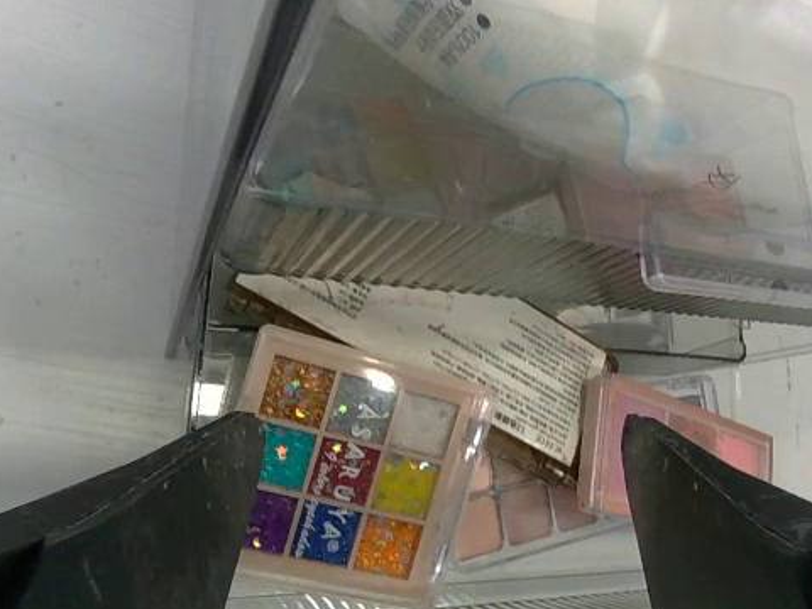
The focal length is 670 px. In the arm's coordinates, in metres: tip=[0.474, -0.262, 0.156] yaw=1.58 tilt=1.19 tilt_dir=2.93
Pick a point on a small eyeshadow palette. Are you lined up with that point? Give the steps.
Small eyeshadow palette: pixel (371, 442)
Going straight down, the gripper lands at: (357, 452)
Error right in the picture ~ 0.004 m
Error up in the picture ~ 0.003 m
Picture right, in the arm's axes = (cos(yaw), sin(yaw)) = (cos(1.58), sin(1.58)) = (-0.009, 1.000)
Picture up, in the arm's axes = (-sin(yaw), cos(yaw)) = (-1.000, -0.009)
Move = error right * picture right + error up * picture up = 0.004 * (-0.009, 1.000) + 0.003 * (-1.000, -0.009) = (-0.003, 0.004) m
Target = tip + move = (0.474, -0.262) + (-0.003, 0.004) = (0.471, -0.258) m
Length of the move = sqrt((-0.003)**2 + 0.004**2) = 0.005 m
Lined up (within 0.02 m)? 0.005 < 0.02, so yes
